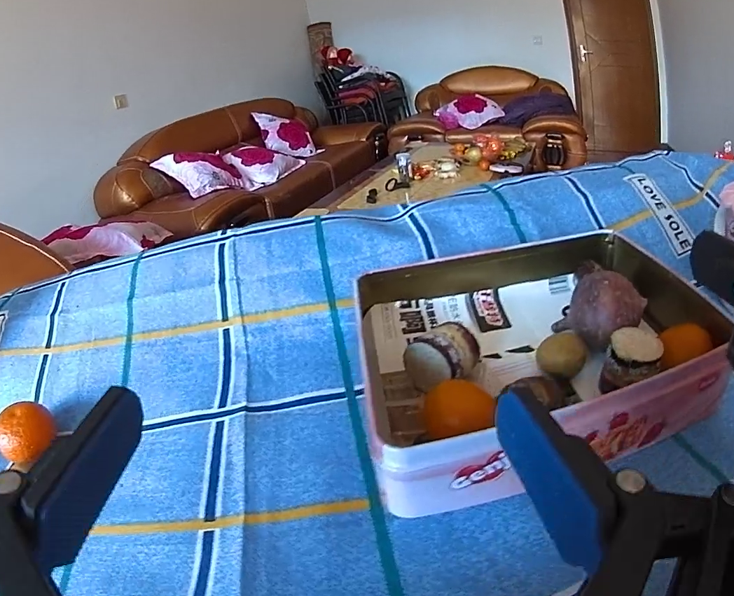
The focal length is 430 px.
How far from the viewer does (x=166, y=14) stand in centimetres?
233.8

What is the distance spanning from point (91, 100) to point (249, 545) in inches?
107.89

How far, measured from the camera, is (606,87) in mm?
3303

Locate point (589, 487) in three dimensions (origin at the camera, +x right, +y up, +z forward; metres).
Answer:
(0.045, -0.038, 0.071)

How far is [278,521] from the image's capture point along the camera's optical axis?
0.584ft

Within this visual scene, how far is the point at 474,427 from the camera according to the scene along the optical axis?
184 mm

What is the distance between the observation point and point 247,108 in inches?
115.14

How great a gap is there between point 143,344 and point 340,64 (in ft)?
13.499

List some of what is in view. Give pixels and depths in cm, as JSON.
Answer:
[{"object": "blue checked towelling cloth", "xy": [225, 350], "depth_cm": 29.2}, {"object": "tin", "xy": [478, 480], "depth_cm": 16.5}]

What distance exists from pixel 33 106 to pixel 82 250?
4.488 ft

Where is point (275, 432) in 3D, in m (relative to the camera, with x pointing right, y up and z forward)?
(-0.050, -0.077, 0.231)

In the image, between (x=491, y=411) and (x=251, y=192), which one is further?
(x=251, y=192)

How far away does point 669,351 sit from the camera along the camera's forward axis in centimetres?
19.6

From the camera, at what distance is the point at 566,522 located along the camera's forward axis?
0.241ft

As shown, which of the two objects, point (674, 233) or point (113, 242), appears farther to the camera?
point (113, 242)

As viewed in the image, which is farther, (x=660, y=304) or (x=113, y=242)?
(x=113, y=242)

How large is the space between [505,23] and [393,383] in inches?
167.19

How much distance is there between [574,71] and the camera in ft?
10.933
